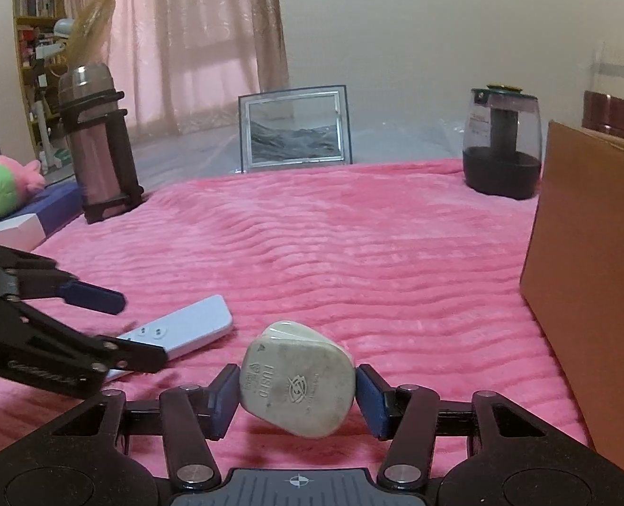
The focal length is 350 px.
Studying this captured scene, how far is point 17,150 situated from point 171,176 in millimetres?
1385

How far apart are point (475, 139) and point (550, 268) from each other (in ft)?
1.104

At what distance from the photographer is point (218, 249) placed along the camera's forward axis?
0.366 meters

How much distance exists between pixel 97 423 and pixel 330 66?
49.37 inches

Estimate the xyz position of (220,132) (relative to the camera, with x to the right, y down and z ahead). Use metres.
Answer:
(-0.440, -0.600, 1.642)

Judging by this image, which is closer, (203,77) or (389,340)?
(389,340)

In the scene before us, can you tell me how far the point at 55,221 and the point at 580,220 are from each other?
0.745m

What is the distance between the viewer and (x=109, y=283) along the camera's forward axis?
0.338 m

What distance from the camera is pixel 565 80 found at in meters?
1.037

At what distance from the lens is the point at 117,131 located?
52.3 centimetres

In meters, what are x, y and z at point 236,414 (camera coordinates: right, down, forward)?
(-0.041, 0.088, 0.177)

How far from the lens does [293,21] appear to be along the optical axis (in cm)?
103.7

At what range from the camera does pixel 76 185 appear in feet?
2.098

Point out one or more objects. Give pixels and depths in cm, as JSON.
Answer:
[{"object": "black carrier", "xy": [98, 144], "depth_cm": 51.4}, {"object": "brown cardboard box", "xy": [602, 253], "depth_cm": 13.4}, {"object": "chunky off-white plastic three-pin plug", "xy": [297, 385], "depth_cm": 12.4}]

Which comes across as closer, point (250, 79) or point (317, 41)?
point (317, 41)

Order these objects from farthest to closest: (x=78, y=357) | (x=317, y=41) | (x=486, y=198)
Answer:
(x=317, y=41) > (x=486, y=198) > (x=78, y=357)

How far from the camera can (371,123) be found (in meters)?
1.147

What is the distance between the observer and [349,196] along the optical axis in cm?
45.9
